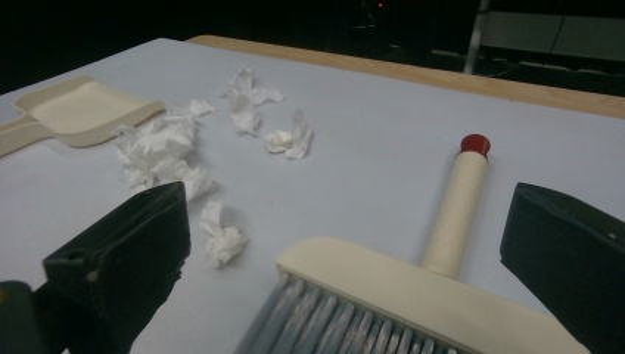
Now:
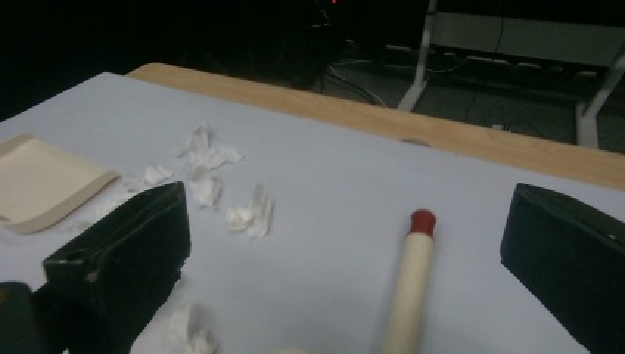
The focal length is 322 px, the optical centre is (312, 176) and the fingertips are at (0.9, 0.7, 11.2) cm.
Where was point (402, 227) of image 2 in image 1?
[450, 154]
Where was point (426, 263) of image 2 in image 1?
[478, 178]
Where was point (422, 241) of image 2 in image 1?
[474, 158]
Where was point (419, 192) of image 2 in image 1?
[470, 126]
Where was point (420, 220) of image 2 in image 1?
[472, 142]
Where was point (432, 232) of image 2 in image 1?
[486, 154]
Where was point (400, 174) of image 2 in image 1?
[449, 113]
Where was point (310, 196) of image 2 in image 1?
[351, 128]
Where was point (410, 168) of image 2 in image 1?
[460, 109]
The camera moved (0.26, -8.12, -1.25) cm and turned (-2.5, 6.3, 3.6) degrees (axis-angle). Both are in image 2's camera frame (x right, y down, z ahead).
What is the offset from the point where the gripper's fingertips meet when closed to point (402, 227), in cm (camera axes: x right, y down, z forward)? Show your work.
Match in image 1: (450, 154)
Lens distortion: small
Corrected for the turn = (450, 154) rotated by (2.5, -6.3, -3.6) degrees = (408, 134)
Shift in y = 134 - 227 = -93 px
Pixels from centre = 134 - 176 = -42 px
Depth = (focal length · move down - pixels from centre · move ahead) / shift = (322 · (-8.12) - (-42) · (-1.25)) / (-93) = (-2614.64 - 52.5) / (-93) = -2667.14 / (-93) = 28.7 cm
Right of the camera = (x - centre x) · depth / focal length = (402 - 312) · 28.7 / 322 = 8.0 cm
Down from the camera = (y - centre y) · depth / focal length = (227 - 176) · 28.7 / 322 = 4.5 cm
From the fingertips = (right, down, depth) - fingertips = (8.0, 4.5, 28.7) - (0.9, 0.7, 11.2) = (7.1, 3.8, 17.5) cm
Between the fingers? no
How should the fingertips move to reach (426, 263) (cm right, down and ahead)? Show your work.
Match in image 1: (478, 178)
Lens distortion: small
Corrected for the turn = (478, 178) rotated by (2.5, -6.3, -3.6) degrees = (435, 155)
Shift in y = 155 - 263 = -108 px
Pixels from centre = 155 - 176 = -21 px
Depth = (focal length · move down - pixels from centre · move ahead) / shift = (322 · (-8.12) - (-21) · (-1.25)) / (-108) = (-2614.64 - 26.25) / (-108) = -2640.89 / (-108) = 24.5 cm
Right of the camera ≈ 8.8 cm
Down from the camera ≈ 6.6 cm
From the fingertips = (right, down, depth) - fingertips = (8.8, 6.6, 24.5) - (0.9, 0.7, 11.2) = (7.9, 5.9, 13.3) cm
Between the fingers? no
